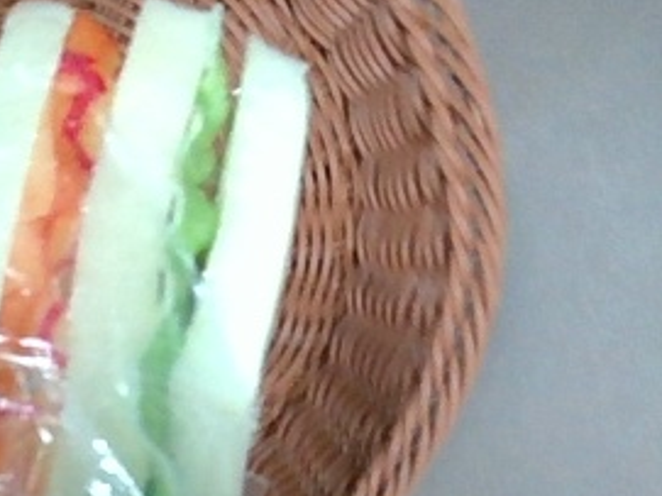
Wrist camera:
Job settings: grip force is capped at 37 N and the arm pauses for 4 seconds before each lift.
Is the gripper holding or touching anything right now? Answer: No gripper contact is visible.
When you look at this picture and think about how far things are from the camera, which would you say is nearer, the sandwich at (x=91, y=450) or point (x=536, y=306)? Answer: The sandwich at (x=91, y=450) sits closer.
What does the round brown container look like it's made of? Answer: Woven wicker or rattan-like strands.
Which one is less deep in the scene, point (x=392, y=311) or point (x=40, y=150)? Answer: Point (x=40, y=150) is closer to the camera.
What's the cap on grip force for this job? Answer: The grip force is capped at 37 N.
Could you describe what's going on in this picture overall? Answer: A sandwich with white bread, an orange and pinkish-red filling and a green leafy layer sits in a brown woven basket. Shiny clear wrap seems to cover part of it. The basket rests on a plain grey surface, and the image is a bit blurry.
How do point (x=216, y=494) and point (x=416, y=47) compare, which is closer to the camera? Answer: Going with point (x=216, y=494).
